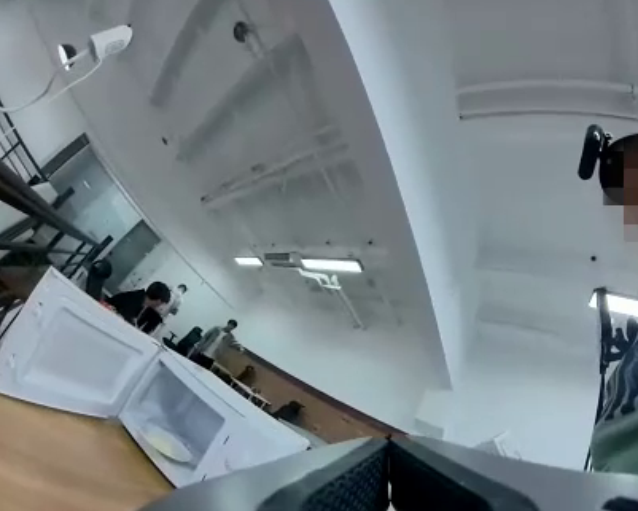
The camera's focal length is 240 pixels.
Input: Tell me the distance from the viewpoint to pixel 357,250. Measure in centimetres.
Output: 369.0 centimetres
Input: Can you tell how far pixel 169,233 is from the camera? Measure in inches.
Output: 211.3 inches
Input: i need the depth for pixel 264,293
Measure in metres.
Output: 6.427 metres
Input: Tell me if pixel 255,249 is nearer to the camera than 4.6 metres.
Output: no
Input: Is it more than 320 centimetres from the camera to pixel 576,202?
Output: no
